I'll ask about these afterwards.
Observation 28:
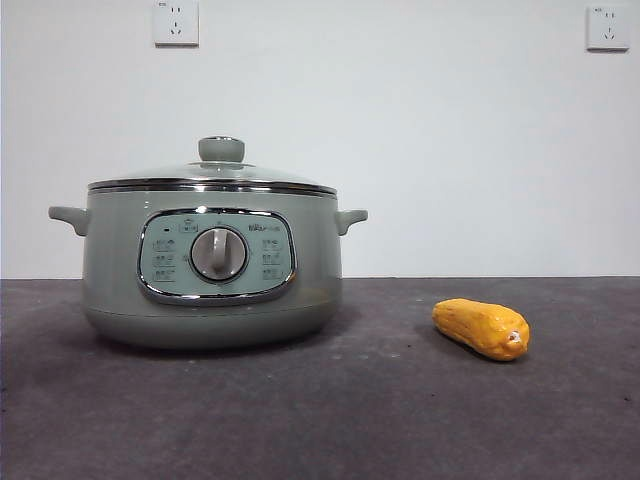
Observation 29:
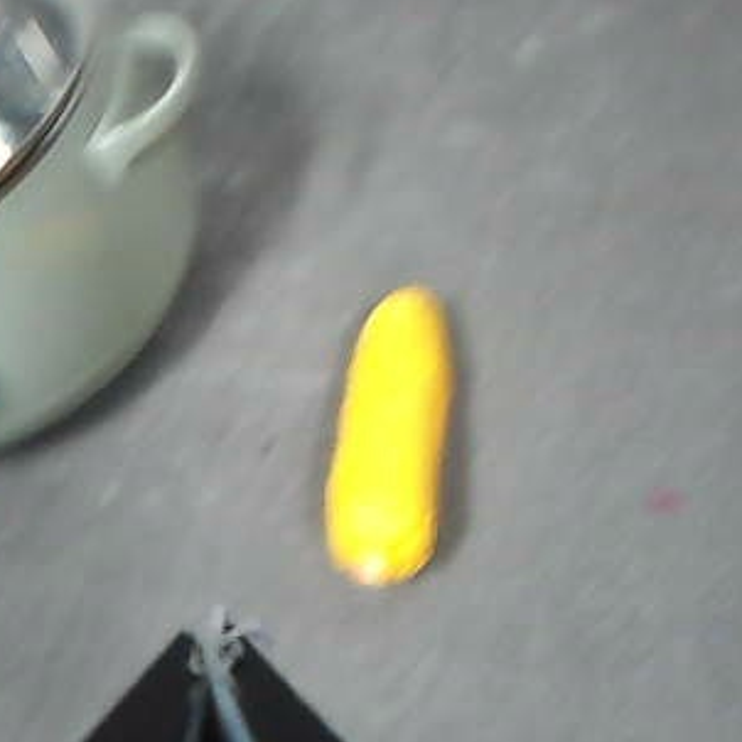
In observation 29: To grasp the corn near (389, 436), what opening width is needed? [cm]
I'd say 4.5 centimeters.
